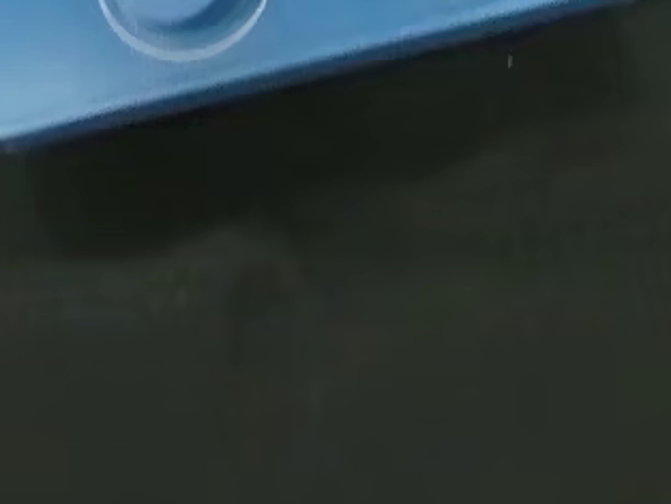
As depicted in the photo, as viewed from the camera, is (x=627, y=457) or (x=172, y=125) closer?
(x=627, y=457)

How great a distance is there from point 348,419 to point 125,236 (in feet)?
0.234

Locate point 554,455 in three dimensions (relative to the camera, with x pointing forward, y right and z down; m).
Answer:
(0.276, 0.044, 0.041)

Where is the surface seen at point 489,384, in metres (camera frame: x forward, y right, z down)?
(0.284, 0.032, 0.028)

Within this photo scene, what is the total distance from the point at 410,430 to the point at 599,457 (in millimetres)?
38

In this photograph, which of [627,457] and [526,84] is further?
[526,84]

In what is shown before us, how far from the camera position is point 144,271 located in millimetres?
308

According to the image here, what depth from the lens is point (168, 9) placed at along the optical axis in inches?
11.63

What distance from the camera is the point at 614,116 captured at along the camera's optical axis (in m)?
0.303

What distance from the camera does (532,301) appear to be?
0.289 m

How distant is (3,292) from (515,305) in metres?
0.121

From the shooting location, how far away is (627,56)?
0.309m

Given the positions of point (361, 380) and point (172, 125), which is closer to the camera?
point (361, 380)

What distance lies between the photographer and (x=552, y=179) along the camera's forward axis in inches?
11.80

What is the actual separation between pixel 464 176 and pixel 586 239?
1.20 inches

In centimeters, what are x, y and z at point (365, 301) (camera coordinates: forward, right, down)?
(29.5, 0.7, 1.1)

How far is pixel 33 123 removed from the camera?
305 mm

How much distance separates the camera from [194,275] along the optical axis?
0.305 m

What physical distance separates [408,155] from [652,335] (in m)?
0.067

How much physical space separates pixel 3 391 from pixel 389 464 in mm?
92

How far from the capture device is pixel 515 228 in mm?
297
